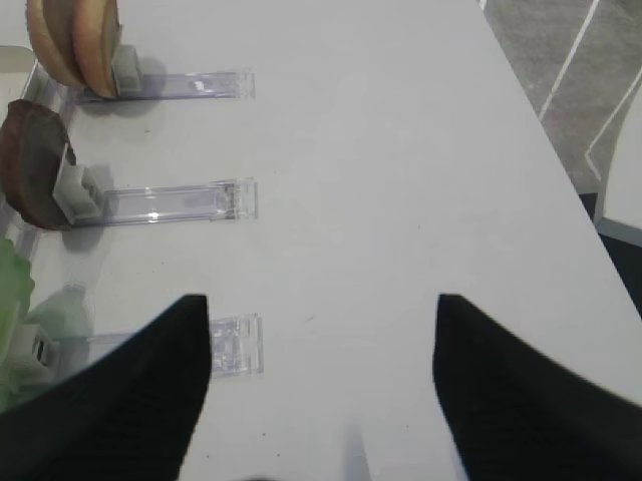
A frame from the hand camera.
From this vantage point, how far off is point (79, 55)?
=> Around 35.3 cm.
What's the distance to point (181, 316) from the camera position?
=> Its depth is about 10.2 cm.
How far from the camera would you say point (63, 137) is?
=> Point (63, 137) sits about 32.0 cm away.
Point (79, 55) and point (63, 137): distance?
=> It's about 7.3 cm.
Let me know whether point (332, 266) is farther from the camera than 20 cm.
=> yes
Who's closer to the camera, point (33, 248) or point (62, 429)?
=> Should be point (62, 429).
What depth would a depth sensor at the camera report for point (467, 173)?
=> 41.0 cm or so.
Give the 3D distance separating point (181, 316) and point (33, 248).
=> They're about 28.2 cm apart.
